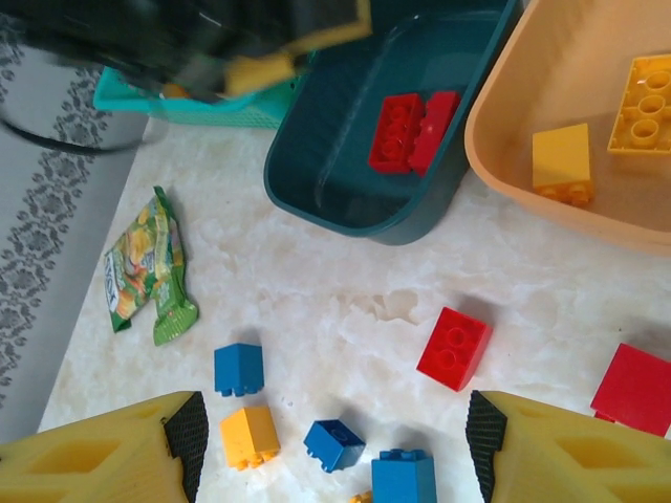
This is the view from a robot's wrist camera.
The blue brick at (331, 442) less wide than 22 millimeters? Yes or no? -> no
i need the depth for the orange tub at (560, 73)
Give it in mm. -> approximately 298 millimeters
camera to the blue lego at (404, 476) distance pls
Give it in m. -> approximately 0.258 meters
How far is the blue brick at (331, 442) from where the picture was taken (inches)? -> approximately 11.5 inches
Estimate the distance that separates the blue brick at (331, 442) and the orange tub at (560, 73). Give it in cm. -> approximately 31.4 centimeters
